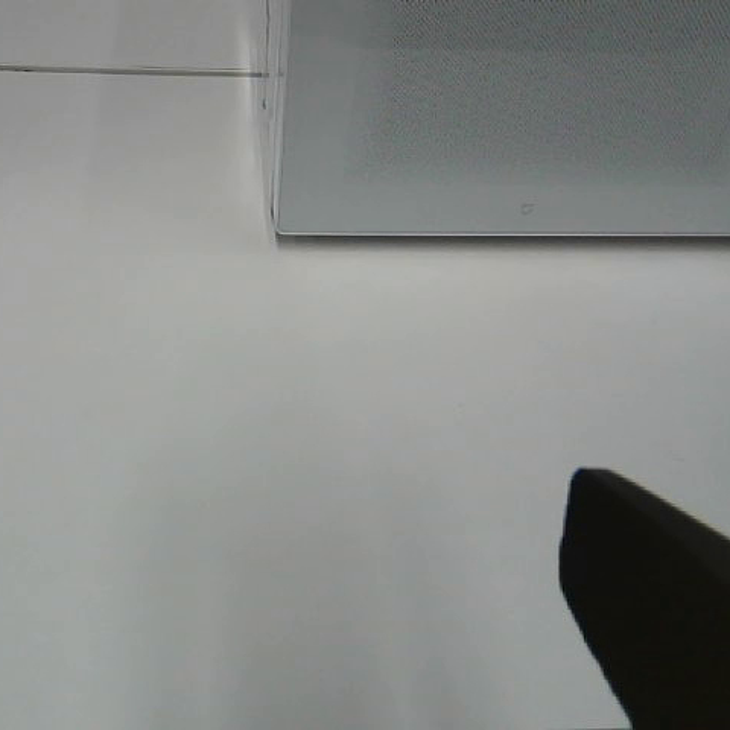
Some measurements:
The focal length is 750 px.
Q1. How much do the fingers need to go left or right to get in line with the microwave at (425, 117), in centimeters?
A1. Laterally, the microwave lies away from the gripper tips by 9.5 cm right.

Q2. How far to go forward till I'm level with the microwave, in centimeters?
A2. Looking down the gripper's axis, the fingertips are behind the microwave by 34.7 cm.

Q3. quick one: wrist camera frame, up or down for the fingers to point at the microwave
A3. To point straight at the microwave, the robot's hand shifts in its camera picture up.

